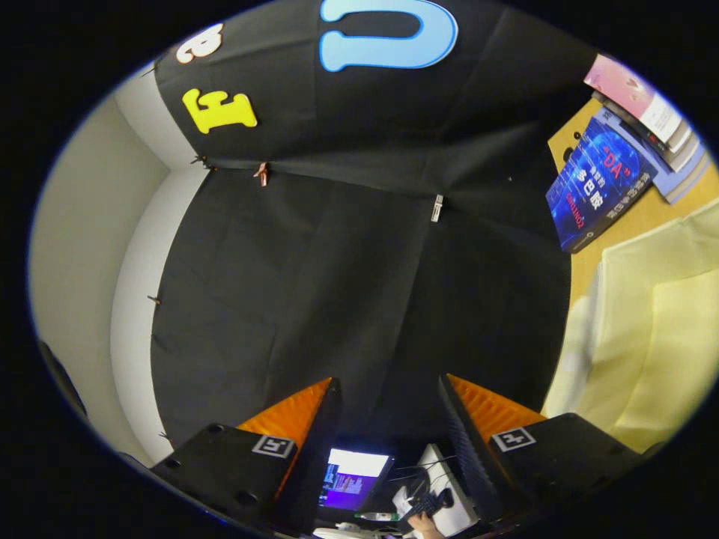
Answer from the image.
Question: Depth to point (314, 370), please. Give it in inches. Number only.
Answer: 29.1

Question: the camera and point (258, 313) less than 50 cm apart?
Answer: no

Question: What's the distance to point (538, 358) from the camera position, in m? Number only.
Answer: 0.600

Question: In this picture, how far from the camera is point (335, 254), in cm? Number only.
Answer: 84.3

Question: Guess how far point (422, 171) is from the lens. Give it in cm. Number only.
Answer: 76.5

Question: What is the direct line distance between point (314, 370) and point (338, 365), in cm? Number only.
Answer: 8.6

